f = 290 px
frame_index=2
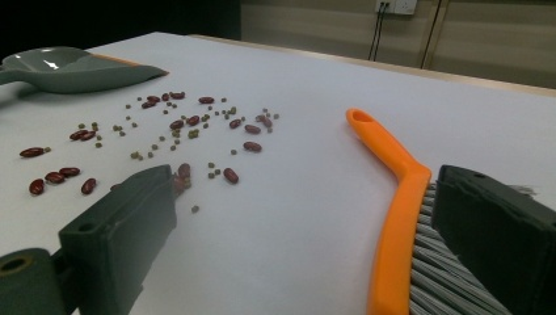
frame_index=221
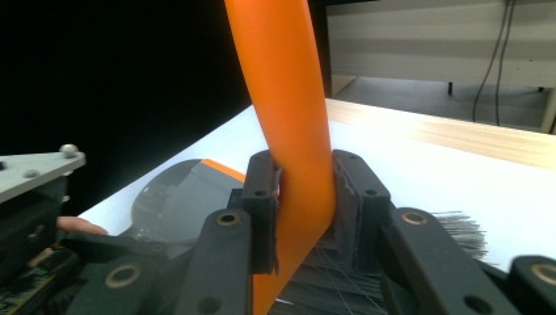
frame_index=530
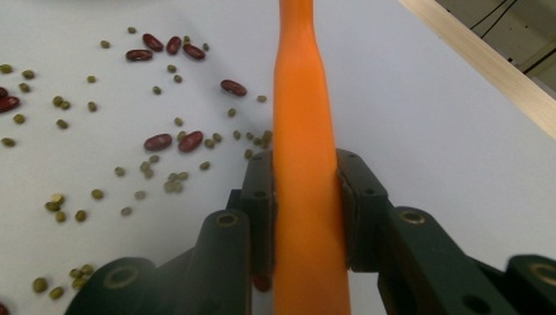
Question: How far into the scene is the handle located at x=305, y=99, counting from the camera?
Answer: 0.090 meters

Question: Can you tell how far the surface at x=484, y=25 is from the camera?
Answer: 1.099 meters

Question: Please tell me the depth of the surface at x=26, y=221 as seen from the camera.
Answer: 0.126 meters

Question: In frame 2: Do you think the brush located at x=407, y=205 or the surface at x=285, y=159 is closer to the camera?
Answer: the brush located at x=407, y=205

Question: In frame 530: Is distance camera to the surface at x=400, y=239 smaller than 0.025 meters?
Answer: nope

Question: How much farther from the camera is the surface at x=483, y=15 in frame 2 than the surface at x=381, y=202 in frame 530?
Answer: 1.071 meters

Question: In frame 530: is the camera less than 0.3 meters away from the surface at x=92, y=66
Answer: yep

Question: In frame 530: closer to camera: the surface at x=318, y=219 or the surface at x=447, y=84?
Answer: the surface at x=318, y=219

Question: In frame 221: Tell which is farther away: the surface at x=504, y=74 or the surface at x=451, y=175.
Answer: the surface at x=504, y=74

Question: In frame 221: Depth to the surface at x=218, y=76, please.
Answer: 1.018 meters

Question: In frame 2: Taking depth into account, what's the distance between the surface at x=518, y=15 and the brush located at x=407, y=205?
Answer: 1.381 meters

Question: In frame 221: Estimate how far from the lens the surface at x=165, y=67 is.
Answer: 0.850 meters

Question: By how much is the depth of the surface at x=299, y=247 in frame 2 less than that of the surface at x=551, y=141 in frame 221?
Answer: 0.188 meters

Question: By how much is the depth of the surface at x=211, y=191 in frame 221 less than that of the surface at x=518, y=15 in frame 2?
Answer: 0.698 meters

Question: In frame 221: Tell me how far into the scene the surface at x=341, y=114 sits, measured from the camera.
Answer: 0.515 meters

